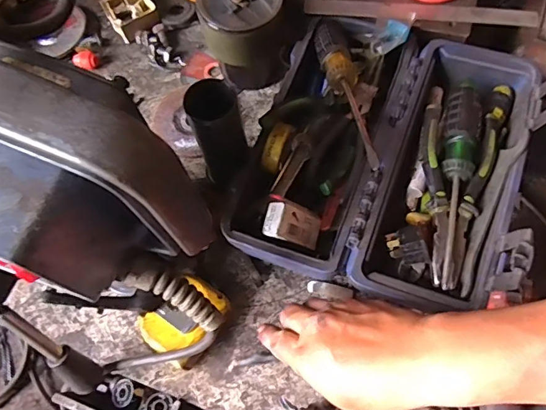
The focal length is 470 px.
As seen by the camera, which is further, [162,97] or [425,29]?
[162,97]

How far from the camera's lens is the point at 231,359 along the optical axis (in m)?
0.449

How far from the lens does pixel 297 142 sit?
0.455m

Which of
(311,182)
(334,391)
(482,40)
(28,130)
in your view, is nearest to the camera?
(28,130)

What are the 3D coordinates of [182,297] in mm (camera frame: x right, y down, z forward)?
(-65, 67, 344)

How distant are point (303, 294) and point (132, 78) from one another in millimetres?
336

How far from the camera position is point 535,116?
43.0 centimetres

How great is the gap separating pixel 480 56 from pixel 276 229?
0.273m

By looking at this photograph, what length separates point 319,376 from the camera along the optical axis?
331 mm

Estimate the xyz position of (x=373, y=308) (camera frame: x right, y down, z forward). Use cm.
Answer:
(7.6, 7.8, 34.8)

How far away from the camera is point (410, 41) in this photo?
483 mm

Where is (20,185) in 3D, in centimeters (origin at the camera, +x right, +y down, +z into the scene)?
(-12.2, -0.9, 23.8)

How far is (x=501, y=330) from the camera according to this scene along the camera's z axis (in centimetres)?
28.9

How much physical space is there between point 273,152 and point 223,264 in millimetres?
126

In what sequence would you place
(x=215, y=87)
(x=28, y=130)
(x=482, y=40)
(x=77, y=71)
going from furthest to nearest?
(x=482, y=40), (x=215, y=87), (x=77, y=71), (x=28, y=130)

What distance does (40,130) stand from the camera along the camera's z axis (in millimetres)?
195

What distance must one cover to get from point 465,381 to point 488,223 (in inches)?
6.51

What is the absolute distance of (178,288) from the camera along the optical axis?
34.5 cm

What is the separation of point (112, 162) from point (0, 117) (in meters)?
0.045

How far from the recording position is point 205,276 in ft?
1.556

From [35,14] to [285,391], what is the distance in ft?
1.856

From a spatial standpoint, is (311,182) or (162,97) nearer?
(311,182)

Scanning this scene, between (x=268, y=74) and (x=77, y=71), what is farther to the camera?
(x=268, y=74)
